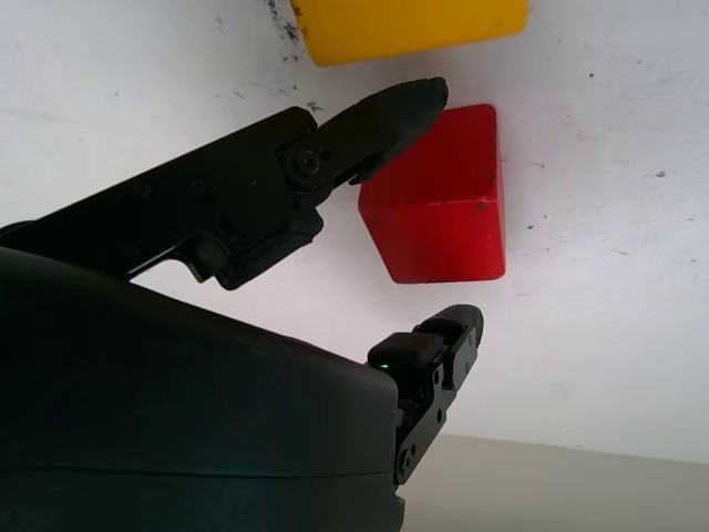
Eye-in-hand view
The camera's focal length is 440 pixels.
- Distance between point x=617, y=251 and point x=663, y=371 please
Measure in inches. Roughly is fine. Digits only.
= 6
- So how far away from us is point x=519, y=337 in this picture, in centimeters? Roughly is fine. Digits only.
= 31
